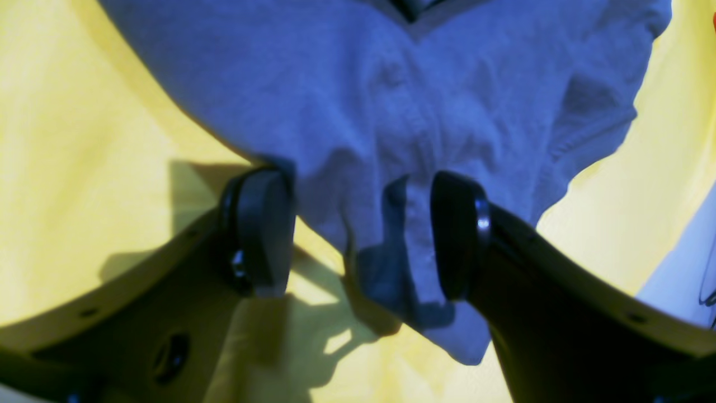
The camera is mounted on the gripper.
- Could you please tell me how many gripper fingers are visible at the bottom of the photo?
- Two gripper fingers are visible.
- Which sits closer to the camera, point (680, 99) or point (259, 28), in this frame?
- Point (259, 28)
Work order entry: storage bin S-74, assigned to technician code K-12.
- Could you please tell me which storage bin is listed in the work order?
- Storage bin S-74.
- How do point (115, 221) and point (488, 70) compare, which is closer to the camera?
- Point (115, 221)
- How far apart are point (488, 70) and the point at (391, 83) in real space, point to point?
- Approx. 5.1 centimetres
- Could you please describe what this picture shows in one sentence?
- A close-up view shows two dark gripper fingers in front of a crumpled blue piece of fabric lying on a yellow surface.
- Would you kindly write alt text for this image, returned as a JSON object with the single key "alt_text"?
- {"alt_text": "Two black gripper fingers over a rumpled blue cloth on a pale yellow surface"}
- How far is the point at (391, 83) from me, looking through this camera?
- Approx. 11.9 centimetres
